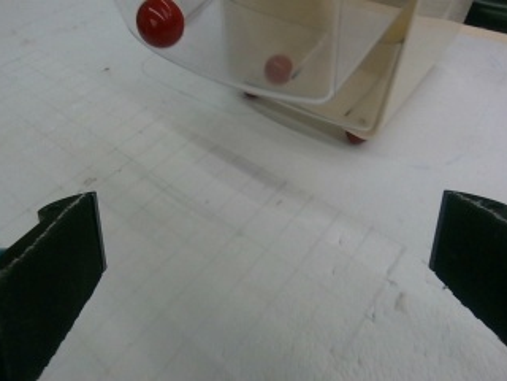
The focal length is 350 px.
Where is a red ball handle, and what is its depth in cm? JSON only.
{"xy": [157, 21], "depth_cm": 12.2}
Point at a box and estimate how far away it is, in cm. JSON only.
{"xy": [403, 65], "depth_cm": 18.9}
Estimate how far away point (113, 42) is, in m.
0.363
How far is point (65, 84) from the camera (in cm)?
31.2
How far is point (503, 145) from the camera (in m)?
0.232
